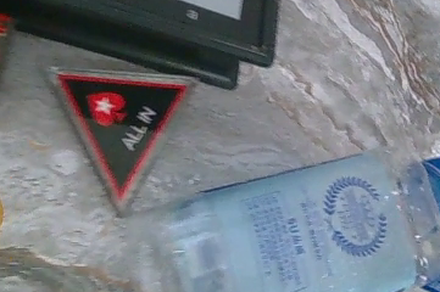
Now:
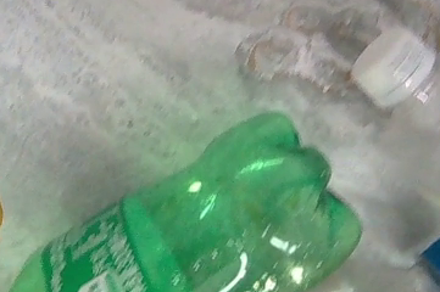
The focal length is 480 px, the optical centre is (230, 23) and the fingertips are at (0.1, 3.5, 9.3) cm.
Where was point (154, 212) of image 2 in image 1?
out of view
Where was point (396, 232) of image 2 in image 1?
out of view
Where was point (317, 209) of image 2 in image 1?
out of view
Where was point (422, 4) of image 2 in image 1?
[92, 269]
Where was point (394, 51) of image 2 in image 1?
out of view
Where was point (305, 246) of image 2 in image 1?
out of view
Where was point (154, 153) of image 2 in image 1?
out of view
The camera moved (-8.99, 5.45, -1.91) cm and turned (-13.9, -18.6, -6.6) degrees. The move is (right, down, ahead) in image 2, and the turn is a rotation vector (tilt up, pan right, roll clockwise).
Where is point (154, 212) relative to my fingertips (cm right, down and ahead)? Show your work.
Match in image 1: out of view, so can't triangulate
Depth by eye ≈ 17.1 cm
Right of the camera = (x - centre x) · depth / focal length = (154 - 230) · 17.1 / 480 = -2.7 cm
Down from the camera = (y - centre y) · depth / focal length = (212 - 23) · 17.1 / 480 = 6.7 cm
From the fingertips = (right, down, depth) - fingertips = (-2.7, 6.7, 17.1) - (0.1, 3.5, 9.3) = (-2.8, 3.2, 7.8) cm
Would the fingertips close on that exact spot? no
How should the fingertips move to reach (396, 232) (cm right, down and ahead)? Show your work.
Match in image 1: out of view, so can't triangulate
Depth by eye ≈ 21.6 cm
Right of the camera ≈ 7.6 cm
Down from the camera ≈ 9.5 cm
From the fingertips = (right, down, depth) - fingertips = (7.6, 9.5, 21.6) - (0.1, 3.5, 9.3) = (7.5, 6.0, 12.3) cm
Would the fingertips close on that exact spot? no
